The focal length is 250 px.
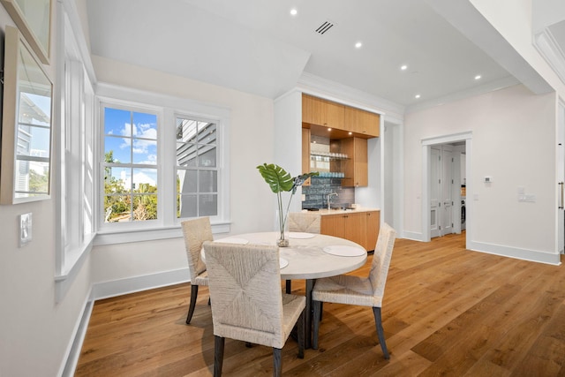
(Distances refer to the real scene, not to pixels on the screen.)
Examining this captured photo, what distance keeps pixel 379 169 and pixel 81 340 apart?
479 cm

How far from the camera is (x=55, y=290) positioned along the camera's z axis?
144cm

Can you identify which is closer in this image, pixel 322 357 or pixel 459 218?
pixel 322 357

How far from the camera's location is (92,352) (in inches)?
72.6

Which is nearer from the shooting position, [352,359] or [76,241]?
[352,359]

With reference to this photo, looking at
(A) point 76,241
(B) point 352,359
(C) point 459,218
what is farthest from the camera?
(C) point 459,218

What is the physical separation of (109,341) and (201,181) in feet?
6.68

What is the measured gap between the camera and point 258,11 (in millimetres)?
2746

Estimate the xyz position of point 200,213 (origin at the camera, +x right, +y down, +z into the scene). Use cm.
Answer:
(-116, 35, 349)

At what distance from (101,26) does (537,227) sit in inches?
264

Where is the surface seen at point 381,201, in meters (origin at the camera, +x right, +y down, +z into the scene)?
(1.93, 0.26, 4.78)

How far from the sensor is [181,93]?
128 inches

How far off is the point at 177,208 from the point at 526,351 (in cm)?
369

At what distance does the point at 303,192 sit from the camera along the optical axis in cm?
441

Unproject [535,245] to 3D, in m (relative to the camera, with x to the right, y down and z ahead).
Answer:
(4.22, 0.94, 4.11)

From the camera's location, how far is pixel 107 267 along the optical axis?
2760 mm

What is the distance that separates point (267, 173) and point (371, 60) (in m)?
3.03

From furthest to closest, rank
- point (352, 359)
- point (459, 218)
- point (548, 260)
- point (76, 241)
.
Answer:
point (459, 218) → point (548, 260) → point (76, 241) → point (352, 359)

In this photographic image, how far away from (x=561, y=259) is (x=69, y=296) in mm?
6821

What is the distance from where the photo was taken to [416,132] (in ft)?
18.8

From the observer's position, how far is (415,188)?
5.71 meters

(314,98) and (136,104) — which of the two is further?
(314,98)

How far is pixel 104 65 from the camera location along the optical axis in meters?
2.78
